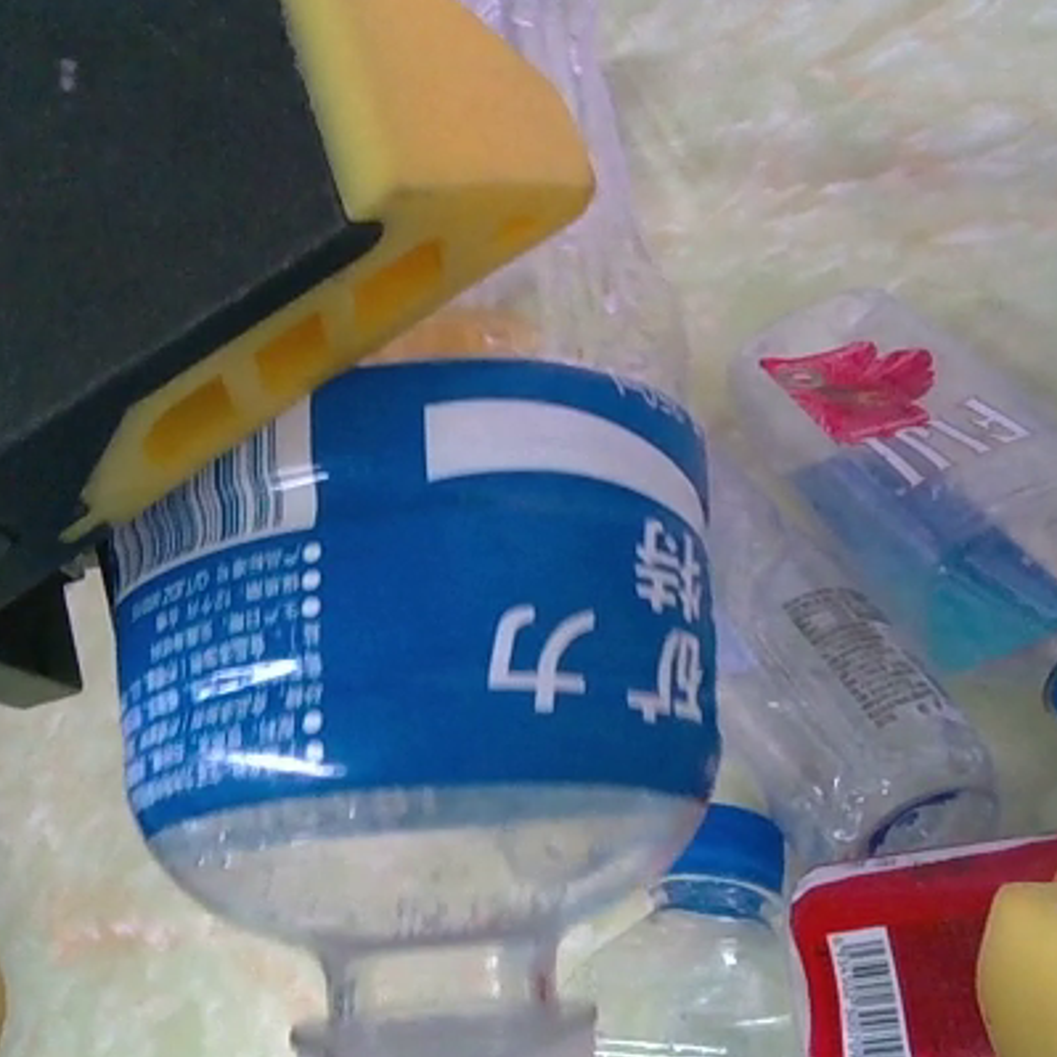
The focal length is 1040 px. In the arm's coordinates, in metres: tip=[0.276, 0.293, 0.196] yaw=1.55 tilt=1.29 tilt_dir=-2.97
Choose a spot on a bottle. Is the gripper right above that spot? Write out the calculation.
Bottle: at (994, 536)
Going straight down, the gripper lands at: (487, 948)
Gap right in the image ≈ 0.056 m
Gap up in the image ≈ 0.121 m
Image right, in the arm's axes = (cos(yaw), sin(yaw)) = (cos(1.55), sin(1.55)) = (0.021, 1.000)
Image up, in the arm's axes = (-sin(yaw), cos(yaw)) = (-1.000, 0.021)
Move = gap right × image right + gap up × image up = 0.056 × (0.021, 1.000) + 0.121 × (-1.000, 0.021) = (-0.120, 0.059) m
New position = tip + move = (0.276, 0.293) + (-0.120, 0.059) = (0.156, 0.352) m
Distance to move = √((-0.120)² + 0.059²) = 0.134 m
Lined up (within 0.02 m)? 0.134 ≥ 0.02, so no
